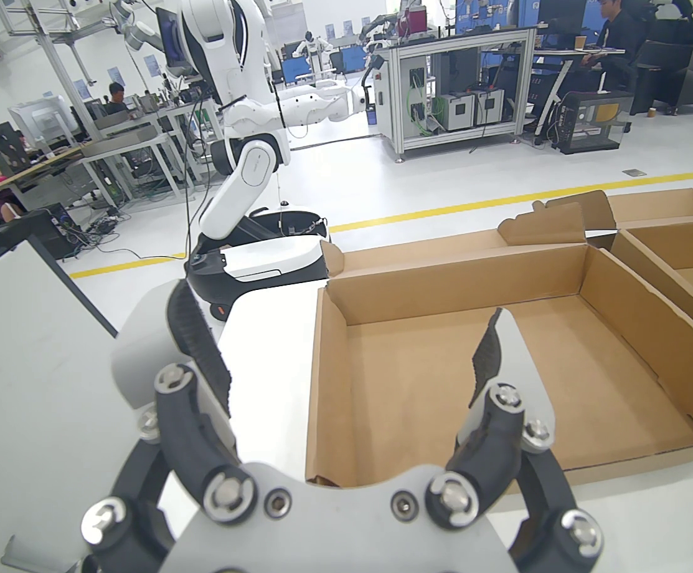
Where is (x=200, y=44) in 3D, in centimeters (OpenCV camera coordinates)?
(-43.6, -72.2, 85.7)

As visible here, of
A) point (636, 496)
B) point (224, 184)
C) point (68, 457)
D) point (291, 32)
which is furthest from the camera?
point (291, 32)

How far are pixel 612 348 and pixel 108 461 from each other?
2.329 feet

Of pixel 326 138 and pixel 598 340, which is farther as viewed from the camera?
pixel 326 138

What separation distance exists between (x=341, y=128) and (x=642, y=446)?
441.7cm

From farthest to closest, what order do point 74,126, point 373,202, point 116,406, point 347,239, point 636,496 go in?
point 74,126 → point 373,202 → point 347,239 → point 116,406 → point 636,496

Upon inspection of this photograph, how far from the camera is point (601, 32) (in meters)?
2.347

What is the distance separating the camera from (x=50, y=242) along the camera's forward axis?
2.461 m

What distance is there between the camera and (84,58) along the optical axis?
3.960m

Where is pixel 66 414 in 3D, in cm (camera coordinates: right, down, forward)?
(-41.4, 18.8, 39.9)

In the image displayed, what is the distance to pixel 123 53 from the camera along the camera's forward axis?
156.20 inches

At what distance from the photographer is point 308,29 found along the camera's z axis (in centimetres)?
436.1

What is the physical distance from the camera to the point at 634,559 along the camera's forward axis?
0.562ft

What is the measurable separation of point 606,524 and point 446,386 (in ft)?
0.501

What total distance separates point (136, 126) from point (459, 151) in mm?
3271

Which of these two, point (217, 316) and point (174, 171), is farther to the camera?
point (174, 171)

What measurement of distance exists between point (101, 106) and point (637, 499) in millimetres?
4699

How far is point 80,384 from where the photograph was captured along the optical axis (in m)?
0.432

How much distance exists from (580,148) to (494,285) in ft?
9.766

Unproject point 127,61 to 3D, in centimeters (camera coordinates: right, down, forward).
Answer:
(-312.5, -321.6, 399.4)

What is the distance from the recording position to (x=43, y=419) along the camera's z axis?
36.7 cm

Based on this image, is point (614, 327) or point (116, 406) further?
point (116, 406)

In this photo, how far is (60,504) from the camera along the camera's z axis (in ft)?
1.175
